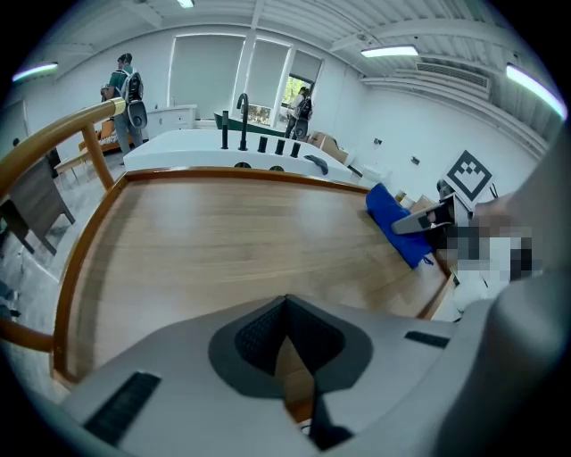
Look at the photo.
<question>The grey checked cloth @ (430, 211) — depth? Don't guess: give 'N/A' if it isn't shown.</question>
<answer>N/A</answer>
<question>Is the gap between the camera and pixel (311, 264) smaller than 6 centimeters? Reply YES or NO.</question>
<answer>NO</answer>
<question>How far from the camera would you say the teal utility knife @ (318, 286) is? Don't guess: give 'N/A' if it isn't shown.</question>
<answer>N/A</answer>
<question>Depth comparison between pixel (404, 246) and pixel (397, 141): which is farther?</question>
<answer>Pixel (397, 141) is the farther one.</answer>
